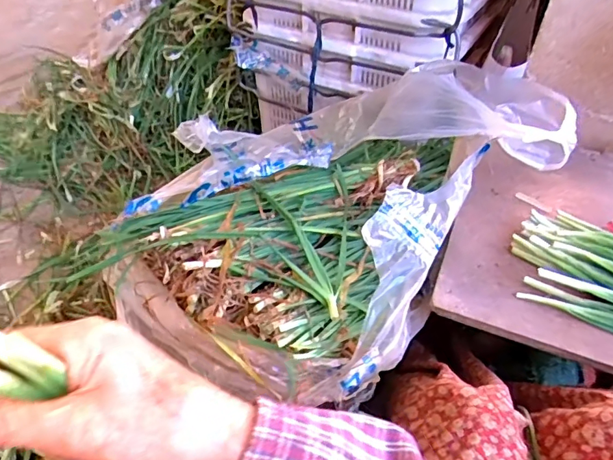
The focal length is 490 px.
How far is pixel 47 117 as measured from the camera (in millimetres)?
1407

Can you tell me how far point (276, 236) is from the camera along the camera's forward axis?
59.7 centimetres

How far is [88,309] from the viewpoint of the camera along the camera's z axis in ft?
3.32

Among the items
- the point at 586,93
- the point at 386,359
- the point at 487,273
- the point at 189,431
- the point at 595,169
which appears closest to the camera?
the point at 189,431

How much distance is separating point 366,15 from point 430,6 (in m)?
0.12

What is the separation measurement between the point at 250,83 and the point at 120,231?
799 millimetres

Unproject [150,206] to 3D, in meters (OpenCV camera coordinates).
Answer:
(-0.211, -0.032, 0.658)

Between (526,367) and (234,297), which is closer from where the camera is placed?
(234,297)

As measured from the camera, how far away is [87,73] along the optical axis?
1524 mm

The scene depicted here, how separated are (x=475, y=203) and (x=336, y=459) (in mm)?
541

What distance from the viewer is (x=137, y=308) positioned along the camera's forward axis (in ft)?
1.87

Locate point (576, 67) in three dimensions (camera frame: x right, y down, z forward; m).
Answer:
(0.531, -0.320, 0.967)

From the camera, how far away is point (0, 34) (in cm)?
218.5

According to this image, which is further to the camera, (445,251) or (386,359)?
(445,251)

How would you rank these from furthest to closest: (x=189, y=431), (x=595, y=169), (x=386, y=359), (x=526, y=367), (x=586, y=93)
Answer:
(x=586, y=93) → (x=595, y=169) → (x=526, y=367) → (x=386, y=359) → (x=189, y=431)

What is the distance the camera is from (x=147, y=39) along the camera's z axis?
1413 millimetres

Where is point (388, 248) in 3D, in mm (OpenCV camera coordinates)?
(89, 20, 532)

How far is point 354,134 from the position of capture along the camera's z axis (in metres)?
0.79

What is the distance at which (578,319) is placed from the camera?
1.850ft

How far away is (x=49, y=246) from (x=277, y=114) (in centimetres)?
64.1

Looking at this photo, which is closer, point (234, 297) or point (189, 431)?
point (189, 431)

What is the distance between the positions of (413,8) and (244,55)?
0.40 metres

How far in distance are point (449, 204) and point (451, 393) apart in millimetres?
223
